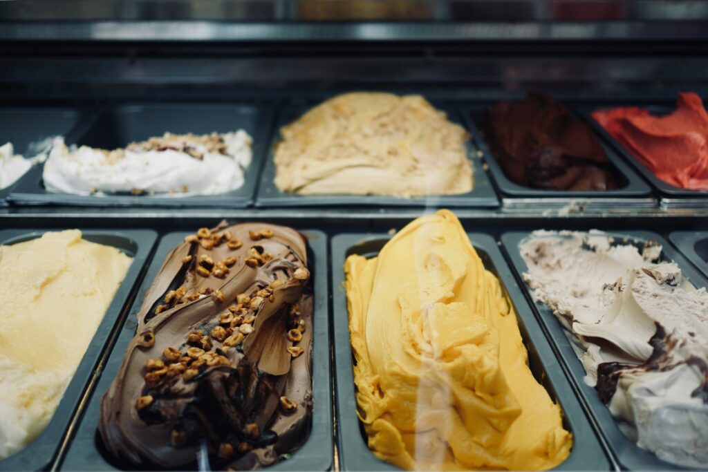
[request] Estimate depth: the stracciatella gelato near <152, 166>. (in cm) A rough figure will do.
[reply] Depth: 54 cm.
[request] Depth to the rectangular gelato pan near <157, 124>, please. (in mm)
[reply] Around 625 mm.
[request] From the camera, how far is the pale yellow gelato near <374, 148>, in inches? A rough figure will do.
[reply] Depth: 22 in.
